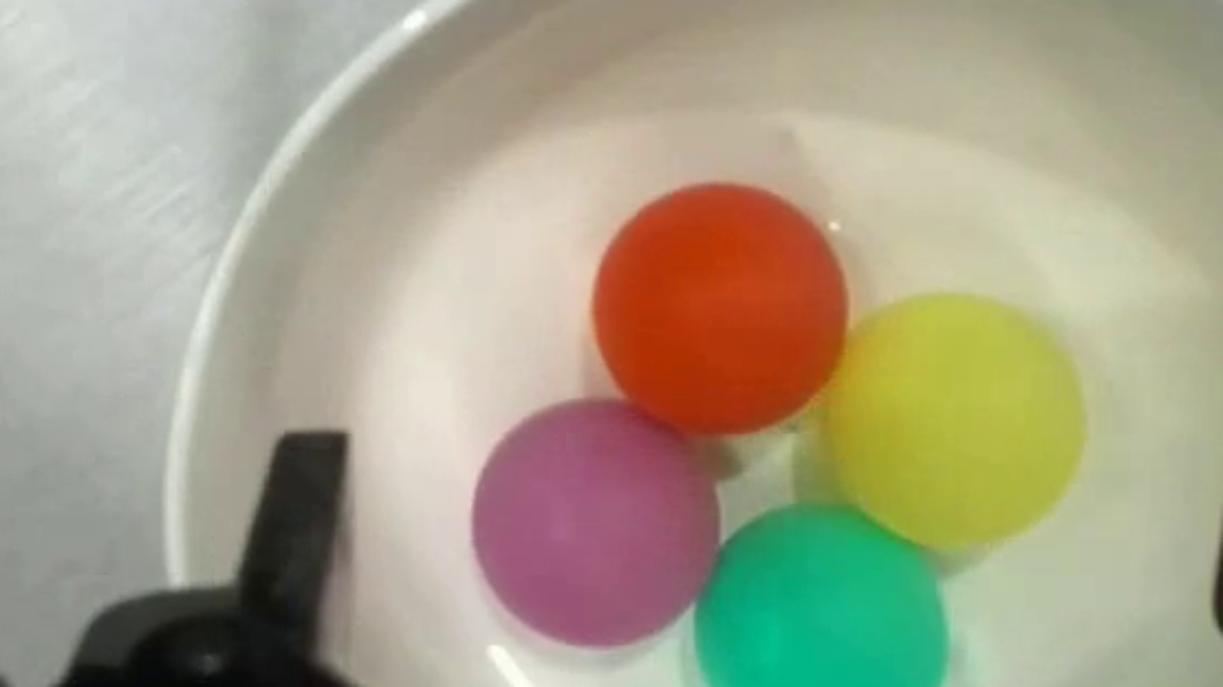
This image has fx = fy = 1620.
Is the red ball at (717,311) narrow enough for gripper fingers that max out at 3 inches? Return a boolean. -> true
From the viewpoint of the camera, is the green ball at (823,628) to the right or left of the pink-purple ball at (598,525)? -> right
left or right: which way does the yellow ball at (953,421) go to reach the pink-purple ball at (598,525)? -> left
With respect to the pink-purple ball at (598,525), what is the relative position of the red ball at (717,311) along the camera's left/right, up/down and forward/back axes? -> right: 0.7 inches, up: 1.3 inches, back: 0.2 inches
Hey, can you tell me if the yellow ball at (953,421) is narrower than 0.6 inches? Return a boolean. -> false
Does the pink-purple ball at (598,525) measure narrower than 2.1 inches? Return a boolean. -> true
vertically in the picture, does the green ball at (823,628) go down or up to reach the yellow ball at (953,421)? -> up
